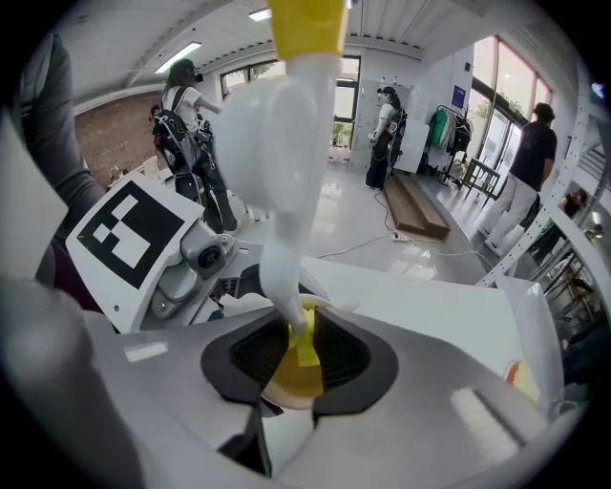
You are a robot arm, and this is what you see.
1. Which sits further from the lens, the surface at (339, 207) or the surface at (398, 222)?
surface at (339, 207)
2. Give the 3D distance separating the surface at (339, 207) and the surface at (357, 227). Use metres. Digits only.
0.40
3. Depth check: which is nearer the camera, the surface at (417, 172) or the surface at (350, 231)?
surface at (350, 231)
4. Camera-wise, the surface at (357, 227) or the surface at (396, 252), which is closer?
surface at (396, 252)
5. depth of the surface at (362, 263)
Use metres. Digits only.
1.20
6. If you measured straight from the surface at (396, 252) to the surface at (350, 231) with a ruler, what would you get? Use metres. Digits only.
0.51
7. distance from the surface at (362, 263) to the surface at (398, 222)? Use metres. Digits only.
0.73
